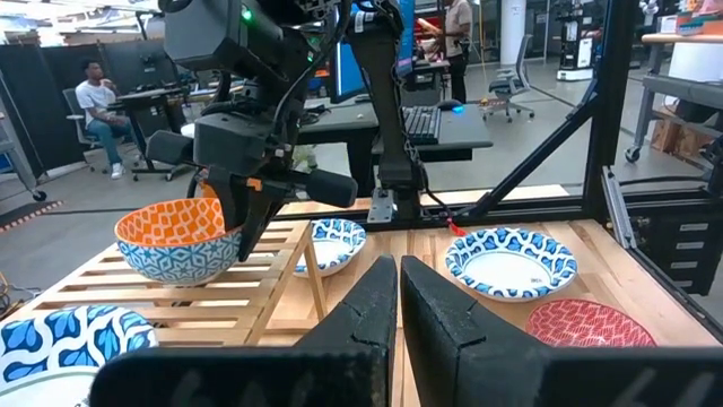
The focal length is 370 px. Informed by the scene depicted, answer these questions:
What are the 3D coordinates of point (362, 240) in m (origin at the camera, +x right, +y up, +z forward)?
(-0.005, -0.060, 0.666)

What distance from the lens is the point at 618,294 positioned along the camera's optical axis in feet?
1.671

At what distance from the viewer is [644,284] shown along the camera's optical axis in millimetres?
522

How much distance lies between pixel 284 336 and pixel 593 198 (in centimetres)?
60.7

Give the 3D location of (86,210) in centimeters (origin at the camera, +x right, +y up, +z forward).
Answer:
(-263.3, -3.5, 342.6)

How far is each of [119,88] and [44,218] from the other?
1.585 m

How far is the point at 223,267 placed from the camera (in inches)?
13.28

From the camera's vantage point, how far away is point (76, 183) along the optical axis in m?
4.318

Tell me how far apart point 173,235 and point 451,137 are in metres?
0.920

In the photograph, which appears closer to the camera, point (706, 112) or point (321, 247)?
point (321, 247)

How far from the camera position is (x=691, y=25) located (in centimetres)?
273.5

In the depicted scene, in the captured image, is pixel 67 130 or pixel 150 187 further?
pixel 67 130

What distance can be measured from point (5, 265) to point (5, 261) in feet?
0.269

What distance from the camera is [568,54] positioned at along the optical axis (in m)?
4.984

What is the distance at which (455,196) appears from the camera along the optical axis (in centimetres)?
85.4

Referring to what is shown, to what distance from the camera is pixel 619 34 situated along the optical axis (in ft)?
1.861

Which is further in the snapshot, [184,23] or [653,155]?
[653,155]

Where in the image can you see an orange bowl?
(182, 240)
